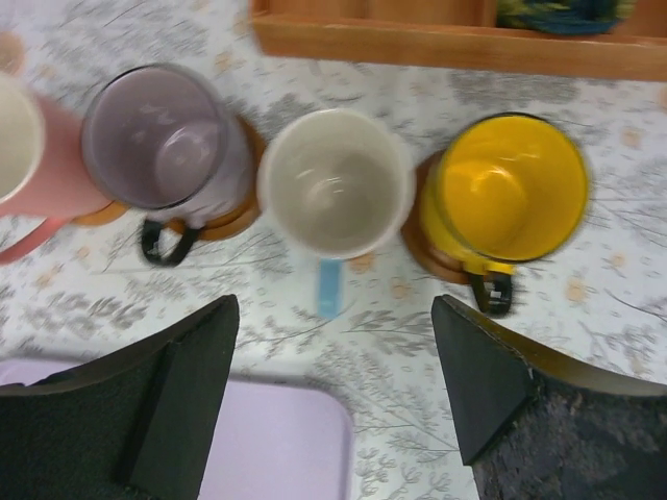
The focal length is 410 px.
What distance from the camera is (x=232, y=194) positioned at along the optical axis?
0.289 meters

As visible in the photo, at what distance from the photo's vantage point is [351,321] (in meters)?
0.327

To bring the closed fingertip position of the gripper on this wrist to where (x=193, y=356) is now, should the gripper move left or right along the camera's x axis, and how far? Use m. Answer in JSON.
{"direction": "left", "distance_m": 0.036}

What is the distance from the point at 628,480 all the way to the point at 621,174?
33.9 centimetres

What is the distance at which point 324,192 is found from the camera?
32.8 cm

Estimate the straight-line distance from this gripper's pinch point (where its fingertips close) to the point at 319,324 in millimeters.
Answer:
183

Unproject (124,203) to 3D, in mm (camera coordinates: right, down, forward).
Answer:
(-127, -31, 242)

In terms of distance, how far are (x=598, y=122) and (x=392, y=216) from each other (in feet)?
0.719

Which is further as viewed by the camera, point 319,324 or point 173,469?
point 319,324

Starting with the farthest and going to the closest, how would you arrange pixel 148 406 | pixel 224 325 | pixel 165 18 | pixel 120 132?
pixel 165 18 > pixel 120 132 > pixel 224 325 > pixel 148 406

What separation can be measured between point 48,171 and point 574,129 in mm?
376

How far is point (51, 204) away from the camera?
0.872ft

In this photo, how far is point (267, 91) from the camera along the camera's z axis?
338mm

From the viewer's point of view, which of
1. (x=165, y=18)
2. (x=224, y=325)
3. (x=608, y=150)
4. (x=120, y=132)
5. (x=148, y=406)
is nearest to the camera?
(x=148, y=406)

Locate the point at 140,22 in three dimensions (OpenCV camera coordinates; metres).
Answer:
(-0.169, -0.199, 0.346)

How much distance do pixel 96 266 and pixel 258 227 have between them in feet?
0.465

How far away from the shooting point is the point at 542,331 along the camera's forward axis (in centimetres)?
31.9

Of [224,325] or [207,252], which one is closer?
[224,325]

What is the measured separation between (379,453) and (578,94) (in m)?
0.329

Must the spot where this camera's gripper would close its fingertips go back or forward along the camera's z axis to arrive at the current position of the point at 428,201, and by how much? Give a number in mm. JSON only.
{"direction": "forward", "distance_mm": 113}

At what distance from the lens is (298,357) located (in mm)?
328

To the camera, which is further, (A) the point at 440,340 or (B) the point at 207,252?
(B) the point at 207,252

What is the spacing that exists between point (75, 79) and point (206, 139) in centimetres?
13.7

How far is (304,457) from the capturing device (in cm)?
32.2

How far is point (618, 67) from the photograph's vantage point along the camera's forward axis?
0.305 m

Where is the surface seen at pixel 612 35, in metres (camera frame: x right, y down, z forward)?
(0.189, -0.151, 0.278)

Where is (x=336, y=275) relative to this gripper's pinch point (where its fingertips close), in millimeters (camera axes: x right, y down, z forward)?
(0, -7, 79)
